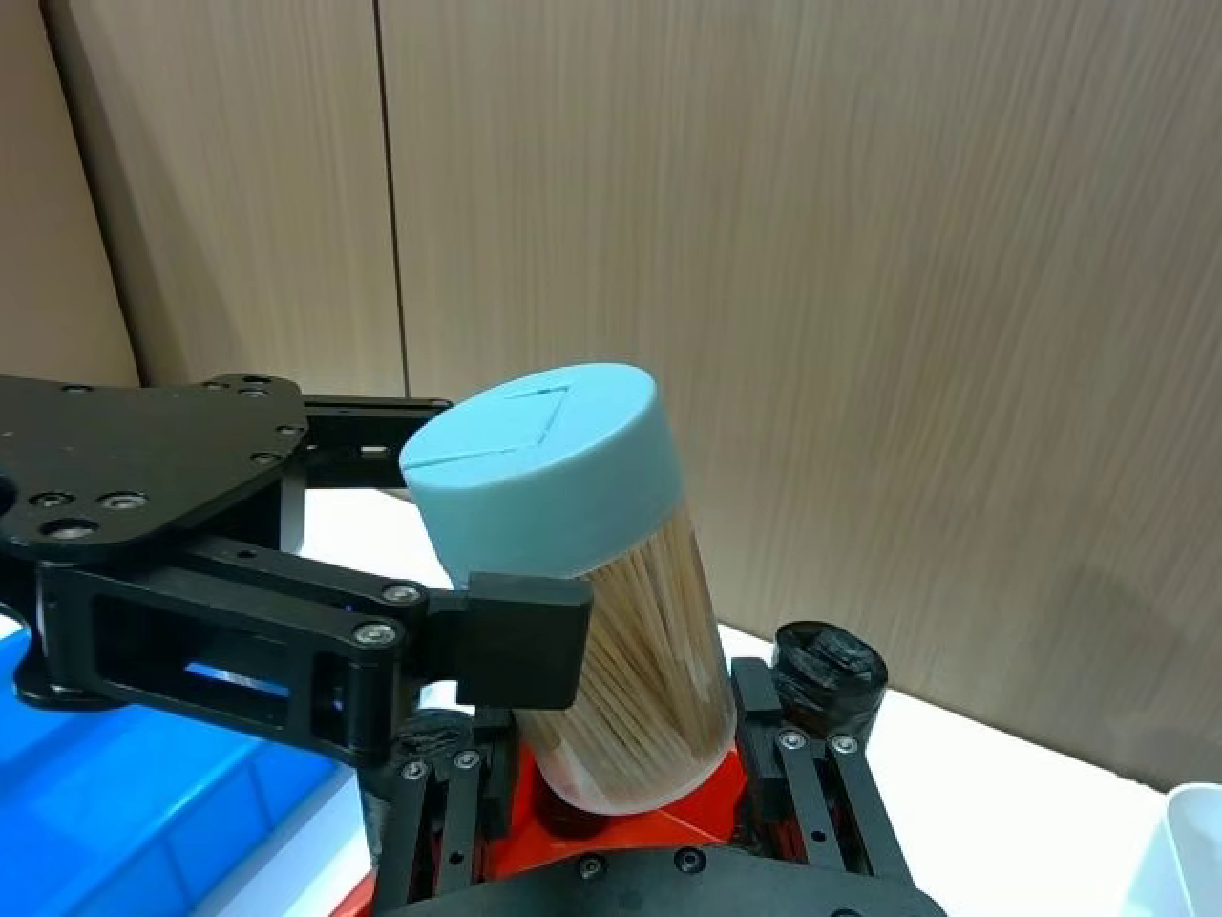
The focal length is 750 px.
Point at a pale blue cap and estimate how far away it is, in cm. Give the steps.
Position in the image: (545, 476)
Opposite edges: (424, 521), (669, 433)
Size in the image = sqrt((669 - 424)^2 + (521 - 433)^2) = 260 px
True size ≈ 4.2 cm
Distance = focal length * true size / size in the image = 750 * 4.2 / 260 = 12.1 cm
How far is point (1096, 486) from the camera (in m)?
0.41
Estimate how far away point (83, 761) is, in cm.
42.7
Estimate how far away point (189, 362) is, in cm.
78.5
